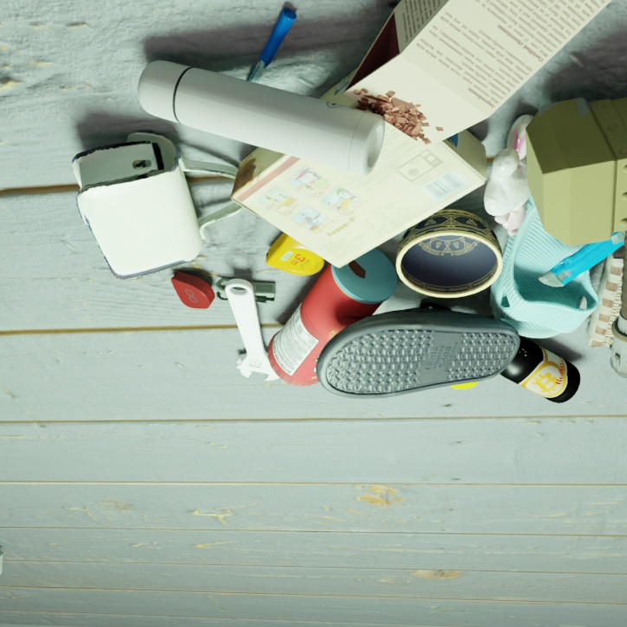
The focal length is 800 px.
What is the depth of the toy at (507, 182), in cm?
78.1
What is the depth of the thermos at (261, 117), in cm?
70.3
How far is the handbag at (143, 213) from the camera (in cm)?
85.0
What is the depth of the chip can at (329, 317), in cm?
98.5
